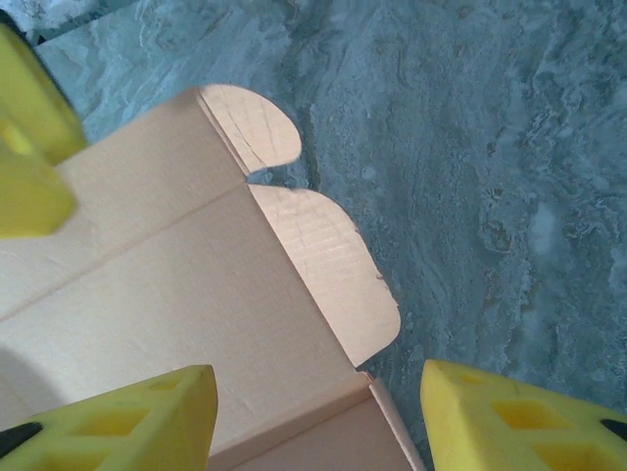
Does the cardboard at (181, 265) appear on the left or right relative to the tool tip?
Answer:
left
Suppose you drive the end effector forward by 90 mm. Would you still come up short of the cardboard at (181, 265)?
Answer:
no
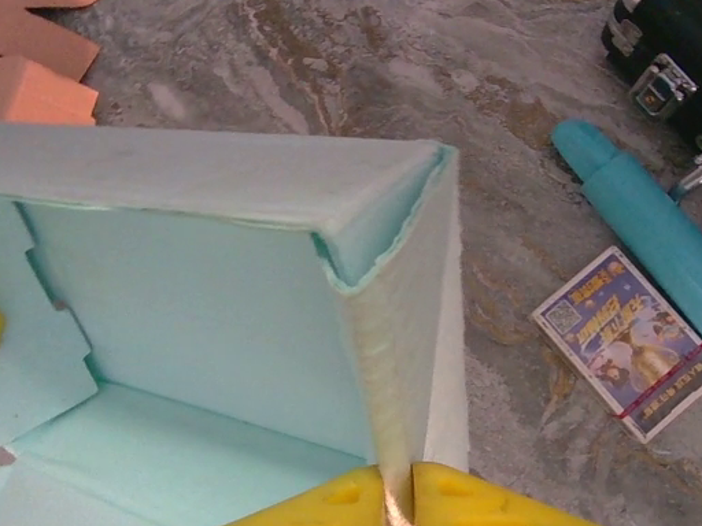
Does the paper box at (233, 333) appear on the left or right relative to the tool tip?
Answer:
left
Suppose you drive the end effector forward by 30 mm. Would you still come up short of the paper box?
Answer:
yes
